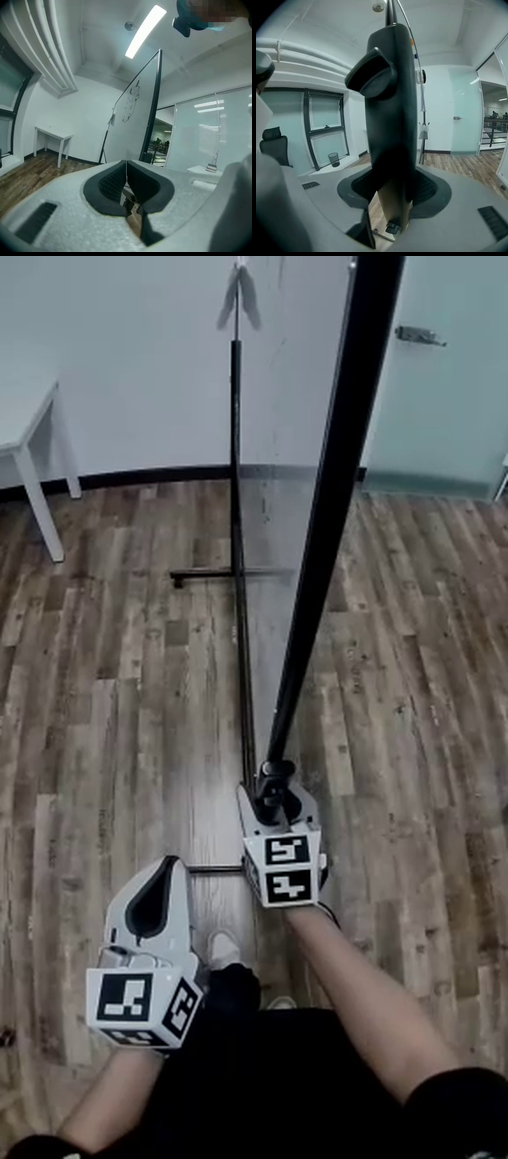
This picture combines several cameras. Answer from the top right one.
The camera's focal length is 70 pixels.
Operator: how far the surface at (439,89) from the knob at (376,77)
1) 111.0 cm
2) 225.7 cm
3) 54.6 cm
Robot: 2
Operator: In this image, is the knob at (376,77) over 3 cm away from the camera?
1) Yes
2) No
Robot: 1
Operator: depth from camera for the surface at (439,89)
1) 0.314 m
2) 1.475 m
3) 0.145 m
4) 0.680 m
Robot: 2
